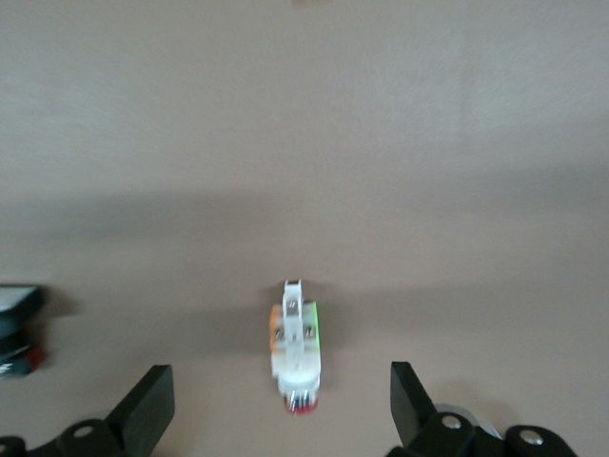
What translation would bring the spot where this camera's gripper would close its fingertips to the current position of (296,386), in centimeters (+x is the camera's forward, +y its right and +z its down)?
(6.4, 0.3, 3.3)

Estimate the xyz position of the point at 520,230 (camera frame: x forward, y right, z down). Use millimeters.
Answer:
(246, 143, -1)

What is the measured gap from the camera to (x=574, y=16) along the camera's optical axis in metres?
0.217

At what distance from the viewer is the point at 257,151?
0.756 ft

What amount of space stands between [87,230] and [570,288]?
33.2cm

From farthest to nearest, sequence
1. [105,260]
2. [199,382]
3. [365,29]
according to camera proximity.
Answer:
[199,382]
[105,260]
[365,29]

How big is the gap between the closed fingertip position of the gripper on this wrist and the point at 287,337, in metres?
0.060

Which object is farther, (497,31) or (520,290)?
(520,290)

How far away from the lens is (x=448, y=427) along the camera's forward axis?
10.2cm

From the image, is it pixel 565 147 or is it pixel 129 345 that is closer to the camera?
pixel 565 147

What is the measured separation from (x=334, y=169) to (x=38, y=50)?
7.38 inches

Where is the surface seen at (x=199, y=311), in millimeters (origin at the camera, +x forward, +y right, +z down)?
(254, -75, 55)

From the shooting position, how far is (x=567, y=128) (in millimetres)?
232

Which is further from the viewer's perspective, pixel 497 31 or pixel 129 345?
pixel 129 345

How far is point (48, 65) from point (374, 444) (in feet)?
1.113

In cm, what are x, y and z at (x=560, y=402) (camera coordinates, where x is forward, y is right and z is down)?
(27.8, 19.3, 12.9)

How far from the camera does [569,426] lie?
283 millimetres

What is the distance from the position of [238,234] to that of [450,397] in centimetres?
19.8

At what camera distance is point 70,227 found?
0.238 m

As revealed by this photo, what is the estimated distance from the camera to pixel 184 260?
0.245 m

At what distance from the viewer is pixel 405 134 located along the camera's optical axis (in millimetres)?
230

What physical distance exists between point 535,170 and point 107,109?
0.272 m

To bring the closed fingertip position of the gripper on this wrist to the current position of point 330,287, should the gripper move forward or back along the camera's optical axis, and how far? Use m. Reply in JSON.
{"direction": "forward", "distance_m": 0.088}

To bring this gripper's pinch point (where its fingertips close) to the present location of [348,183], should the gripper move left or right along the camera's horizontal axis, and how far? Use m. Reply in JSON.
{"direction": "right", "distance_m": 0.037}

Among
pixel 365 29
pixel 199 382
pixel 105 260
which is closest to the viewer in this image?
pixel 365 29

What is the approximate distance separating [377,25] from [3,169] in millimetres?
246

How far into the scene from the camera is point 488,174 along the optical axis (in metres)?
0.237
